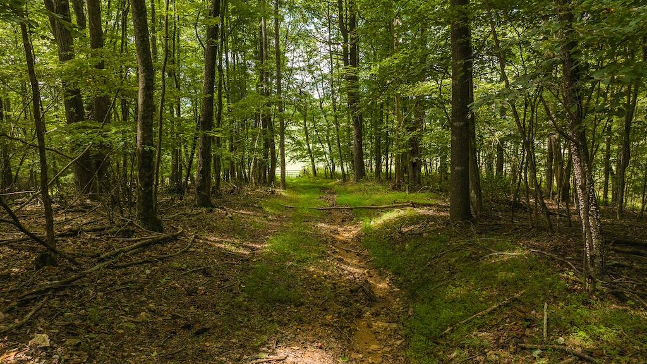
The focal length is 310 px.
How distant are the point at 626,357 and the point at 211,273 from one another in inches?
238

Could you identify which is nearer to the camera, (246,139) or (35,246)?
(35,246)

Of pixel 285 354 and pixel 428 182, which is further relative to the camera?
pixel 428 182

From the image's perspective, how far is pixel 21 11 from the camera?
375 cm

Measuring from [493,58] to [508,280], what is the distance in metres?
4.27

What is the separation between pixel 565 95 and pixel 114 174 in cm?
959

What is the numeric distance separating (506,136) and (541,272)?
686 cm

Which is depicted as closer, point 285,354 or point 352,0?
point 285,354

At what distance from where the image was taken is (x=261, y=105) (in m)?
18.7

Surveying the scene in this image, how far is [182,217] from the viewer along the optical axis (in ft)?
31.2

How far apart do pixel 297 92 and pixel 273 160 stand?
937 cm

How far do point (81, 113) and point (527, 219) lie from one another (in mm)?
13552

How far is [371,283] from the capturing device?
21.6ft

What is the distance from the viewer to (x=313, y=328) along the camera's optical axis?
187 inches

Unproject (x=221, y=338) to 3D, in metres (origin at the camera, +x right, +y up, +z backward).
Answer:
(-1.38, -2.11, -4.16)

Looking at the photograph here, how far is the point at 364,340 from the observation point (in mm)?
4688

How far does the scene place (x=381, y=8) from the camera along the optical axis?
10148mm

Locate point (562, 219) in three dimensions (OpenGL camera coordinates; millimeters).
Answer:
(6663, -1047, -8586)

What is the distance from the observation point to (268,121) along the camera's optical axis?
2295 cm

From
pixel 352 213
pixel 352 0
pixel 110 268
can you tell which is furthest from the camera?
pixel 352 0

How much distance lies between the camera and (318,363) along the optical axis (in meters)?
3.90

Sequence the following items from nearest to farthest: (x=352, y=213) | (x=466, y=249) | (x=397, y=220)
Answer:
1. (x=466, y=249)
2. (x=397, y=220)
3. (x=352, y=213)

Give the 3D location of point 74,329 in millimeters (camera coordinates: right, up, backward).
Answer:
(-2898, -1719, -3592)
